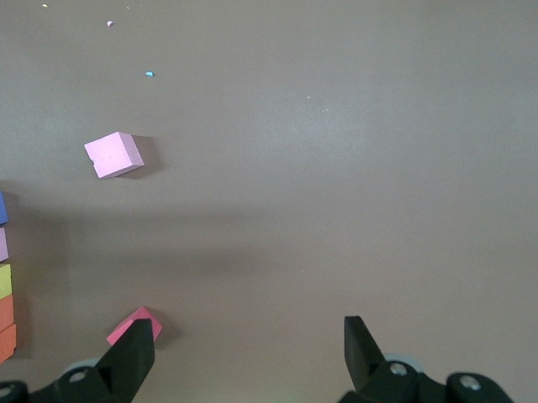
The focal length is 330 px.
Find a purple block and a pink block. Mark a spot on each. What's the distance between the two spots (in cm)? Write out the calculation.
Purple block: at (4, 255), depth ≈ 60.6 cm
Pink block: at (114, 154), depth ≈ 53.8 cm
Gap across the image ≈ 30.0 cm
Depth gap = 60.6 − 53.8 = 6.8 cm
Distance = √(gap across the image² + depth gap²) = √(30.0² + 6.8²) = 30.8 cm
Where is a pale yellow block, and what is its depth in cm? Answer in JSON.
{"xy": [6, 291], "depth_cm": 60.9}
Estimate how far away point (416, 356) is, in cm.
66.1
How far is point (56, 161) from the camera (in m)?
0.594
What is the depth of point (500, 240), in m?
0.634
